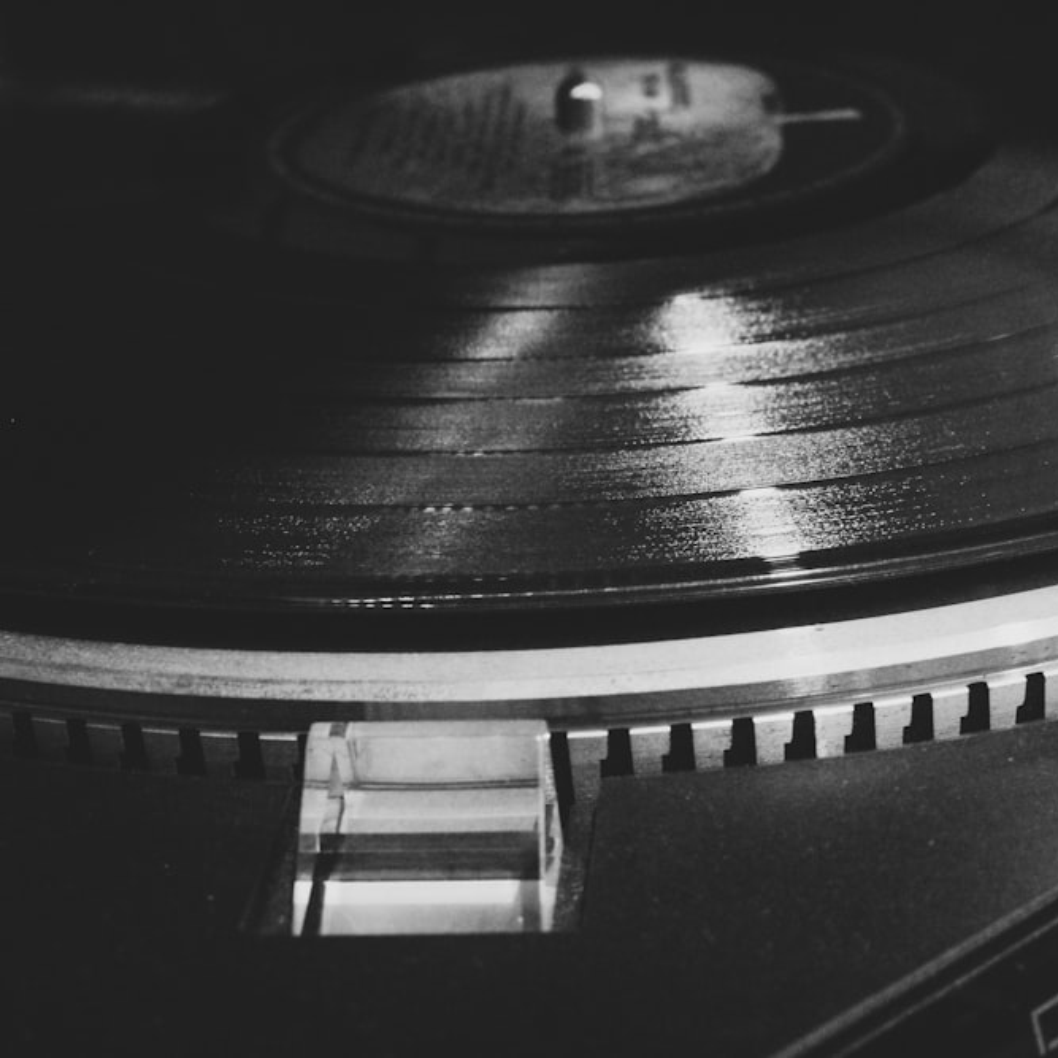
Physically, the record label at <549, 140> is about 9.3 cm in length.
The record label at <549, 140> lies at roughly 51.2 cm from the camera.
